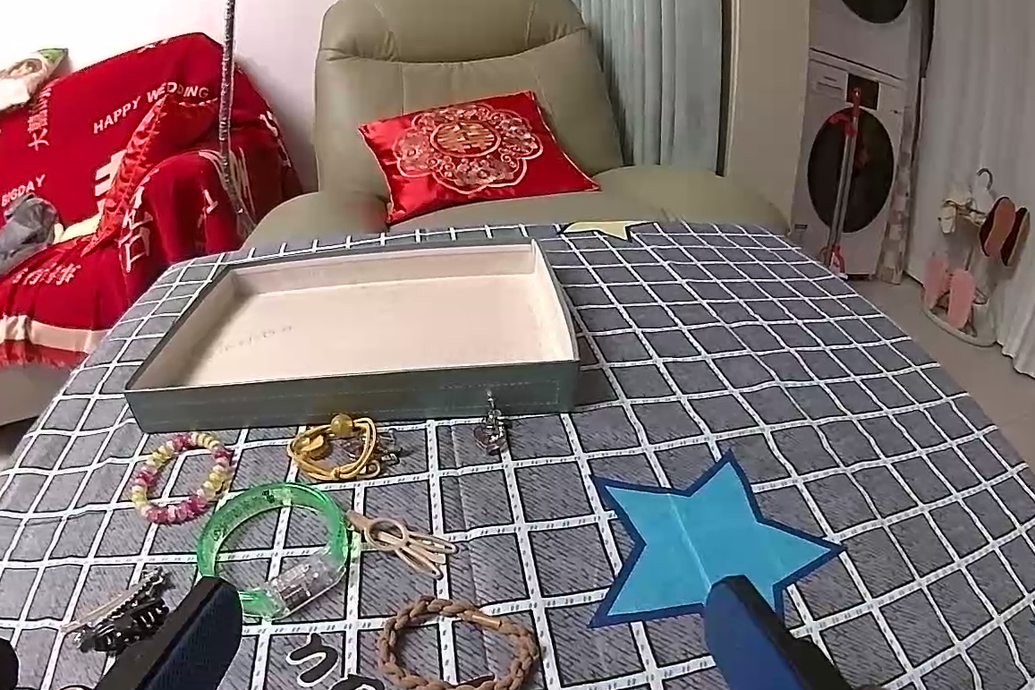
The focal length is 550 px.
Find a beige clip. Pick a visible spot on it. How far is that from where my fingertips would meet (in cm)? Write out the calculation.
Where the fingertips would meet: at (475, 577), depth ≈ 12.9 cm
Beige clip: at (402, 538), depth ≈ 25.0 cm
Forward = object depth - fingertip depth = 25.0 - 12.9 = 12.1 cm
Right of the fingertips ≈ -3.3 cm
Down from the fingertips ≈ 1.5 cm
Total distance = sqrt(forward^2 + right^2 + down^2) = sqrt(12.1^2 + (-3.3)^2 + 1.5^2) = 12.6 cm
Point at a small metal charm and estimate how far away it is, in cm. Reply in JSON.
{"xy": [491, 433], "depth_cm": 30.6}
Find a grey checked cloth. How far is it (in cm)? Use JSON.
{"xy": [755, 370], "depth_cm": 34.7}
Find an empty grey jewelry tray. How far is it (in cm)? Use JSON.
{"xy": [343, 397], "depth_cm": 31.0}
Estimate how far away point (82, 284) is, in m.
0.93
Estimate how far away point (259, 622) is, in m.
0.22
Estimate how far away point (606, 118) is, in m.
1.27
